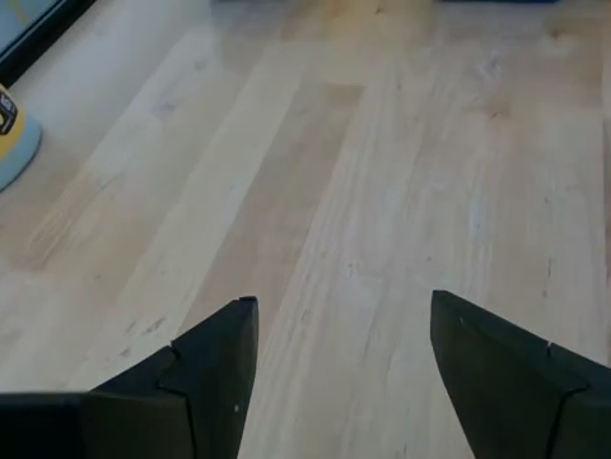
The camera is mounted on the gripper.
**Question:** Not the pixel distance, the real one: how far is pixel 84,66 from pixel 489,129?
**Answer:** 36.0 cm

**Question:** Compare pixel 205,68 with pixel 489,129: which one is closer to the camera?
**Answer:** pixel 489,129

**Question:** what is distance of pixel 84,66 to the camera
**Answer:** 38.5 cm

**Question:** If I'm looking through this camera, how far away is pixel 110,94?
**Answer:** 34.8 cm

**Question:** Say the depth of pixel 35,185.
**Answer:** 30.1 cm

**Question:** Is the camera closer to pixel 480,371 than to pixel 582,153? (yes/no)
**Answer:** yes

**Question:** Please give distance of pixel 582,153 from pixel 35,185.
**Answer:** 35.4 cm

